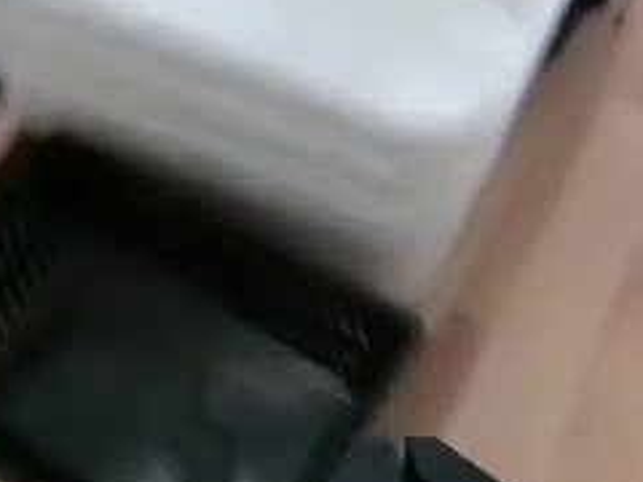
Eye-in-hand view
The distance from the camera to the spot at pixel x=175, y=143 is 13 inches.
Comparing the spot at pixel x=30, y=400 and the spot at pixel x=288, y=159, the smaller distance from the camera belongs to the spot at pixel x=288, y=159.
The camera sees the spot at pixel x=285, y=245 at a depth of 13 inches.
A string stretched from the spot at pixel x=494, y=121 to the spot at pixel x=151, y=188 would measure 6 inches.
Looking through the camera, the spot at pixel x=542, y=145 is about 18 inches away.
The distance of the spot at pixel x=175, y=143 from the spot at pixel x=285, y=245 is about 2 inches.
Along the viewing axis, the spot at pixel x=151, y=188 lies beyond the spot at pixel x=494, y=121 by 3 inches.
